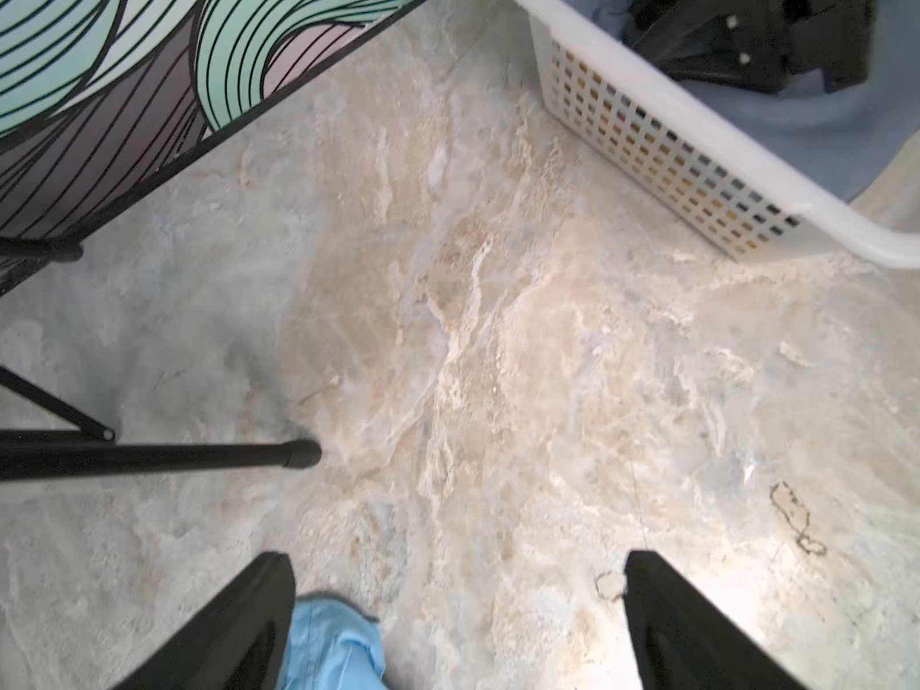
Query: how much left or right till im lined up with the white basket at 722,202
Result: 153 mm right.
Query: how much do we shift the wrist sideways to center the fingers on the cloth at 334,648
Result: I'd say 72 mm left.
Query: How far must the jaws travel forward to reach the level of the white basket at 722,202?
Result: Around 172 mm to go.
Query: How far should the fingers shift up or down, in the wrist frame, to be in line with the white basket at 722,202?
Result: It's 57 mm up.
